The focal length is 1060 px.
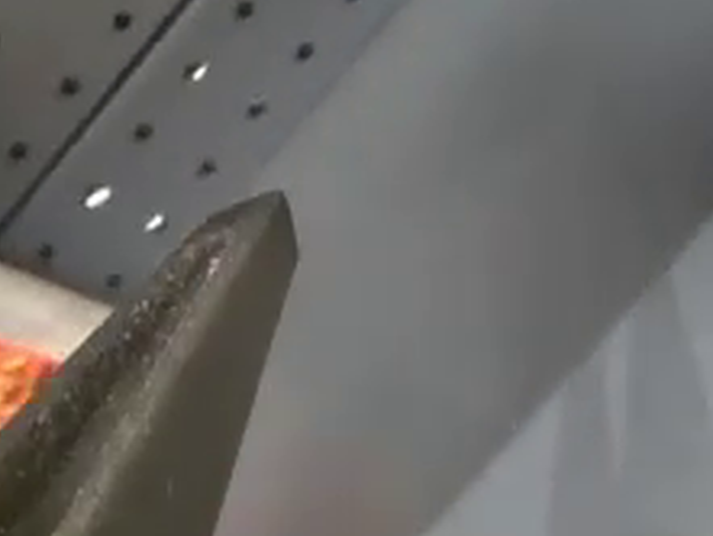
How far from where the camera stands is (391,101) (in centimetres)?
34.6

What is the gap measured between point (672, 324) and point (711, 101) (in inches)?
2.39

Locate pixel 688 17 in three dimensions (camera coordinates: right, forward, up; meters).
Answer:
(0.089, 0.276, 0.068)

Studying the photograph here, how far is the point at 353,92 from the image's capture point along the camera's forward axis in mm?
361

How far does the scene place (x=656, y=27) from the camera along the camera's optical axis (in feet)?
0.927

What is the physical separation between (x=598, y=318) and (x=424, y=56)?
0.122m

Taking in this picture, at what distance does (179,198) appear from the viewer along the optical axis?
0.373 m

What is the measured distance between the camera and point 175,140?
0.361 meters

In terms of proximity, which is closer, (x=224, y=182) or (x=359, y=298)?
(x=359, y=298)

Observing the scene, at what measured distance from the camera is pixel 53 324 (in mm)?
342

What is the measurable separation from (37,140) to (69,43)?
0.106 ft

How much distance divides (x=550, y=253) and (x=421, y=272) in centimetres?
4.4

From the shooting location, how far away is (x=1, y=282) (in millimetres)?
342

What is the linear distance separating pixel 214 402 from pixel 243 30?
0.257m

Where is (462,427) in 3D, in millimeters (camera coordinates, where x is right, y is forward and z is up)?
(28, 275, -41)

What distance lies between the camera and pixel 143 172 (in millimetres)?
364

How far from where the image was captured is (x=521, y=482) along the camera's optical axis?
0.256 metres

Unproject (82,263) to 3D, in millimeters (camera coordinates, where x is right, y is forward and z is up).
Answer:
(-85, 374, 2)
